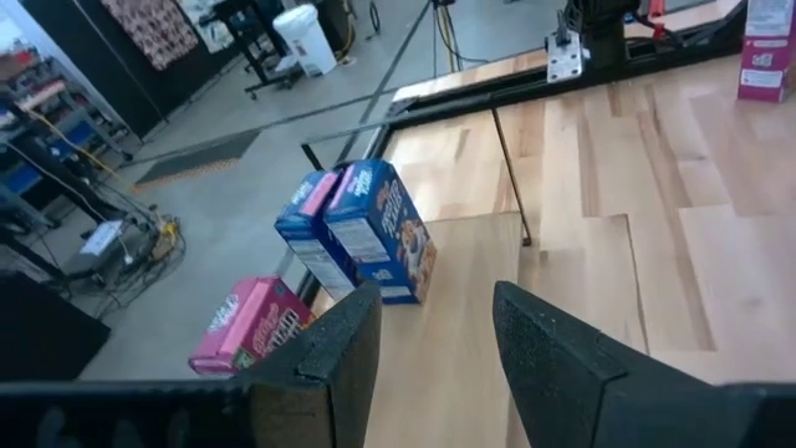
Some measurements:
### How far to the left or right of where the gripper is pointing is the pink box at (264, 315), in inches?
left 4.2 inches

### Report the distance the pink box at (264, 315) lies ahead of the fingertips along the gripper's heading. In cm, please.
14.5 centimeters

